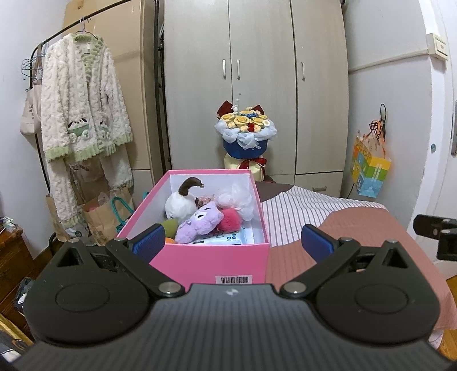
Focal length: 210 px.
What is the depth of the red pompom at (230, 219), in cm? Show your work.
Actual size ~ 5.0 cm
Edges: (227, 232), (233, 208)
Apparent size = sqrt((233 - 227)**2 + (232 - 208)**2) = 25 px
Distance from the camera = focal length * actual size / apparent size = 210 * 5.0 / 25 = 42.0 cm
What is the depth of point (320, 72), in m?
1.017
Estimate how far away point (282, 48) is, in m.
0.971
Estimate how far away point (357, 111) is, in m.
1.044
